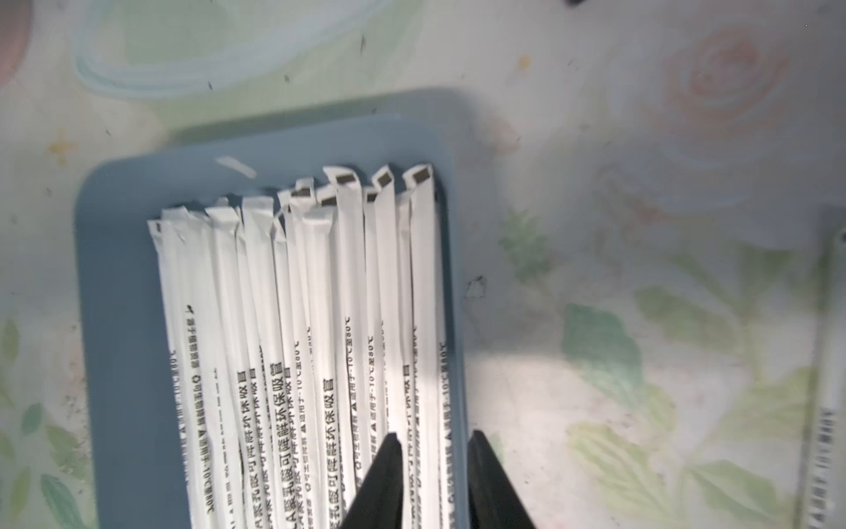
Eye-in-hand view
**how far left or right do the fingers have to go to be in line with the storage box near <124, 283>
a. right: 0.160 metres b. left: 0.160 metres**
b.

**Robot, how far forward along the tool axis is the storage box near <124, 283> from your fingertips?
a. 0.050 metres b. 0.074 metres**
b.

